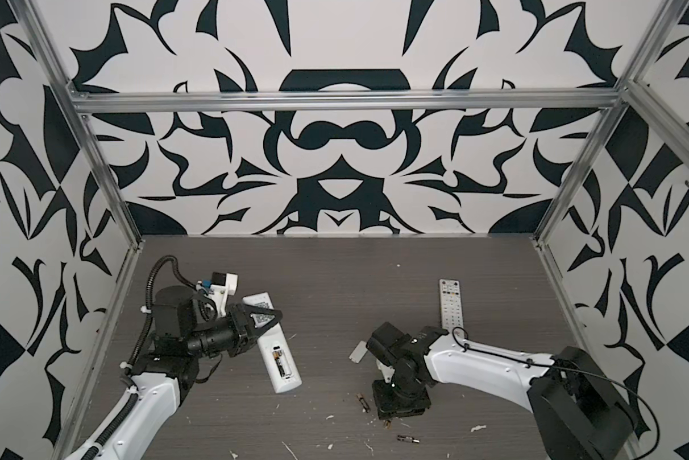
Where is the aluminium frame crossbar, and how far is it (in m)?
(80, 101), 0.939 m
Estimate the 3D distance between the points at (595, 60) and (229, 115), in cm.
79.7
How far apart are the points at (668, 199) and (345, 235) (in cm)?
73.9
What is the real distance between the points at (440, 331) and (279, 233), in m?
0.699
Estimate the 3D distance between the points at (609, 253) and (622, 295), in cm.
10.5
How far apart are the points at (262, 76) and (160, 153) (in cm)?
33.6
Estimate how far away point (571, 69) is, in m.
0.919
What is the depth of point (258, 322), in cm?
76.4
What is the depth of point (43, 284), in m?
0.881
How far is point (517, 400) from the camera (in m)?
0.539
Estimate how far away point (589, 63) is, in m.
0.911
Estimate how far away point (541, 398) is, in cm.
47.1
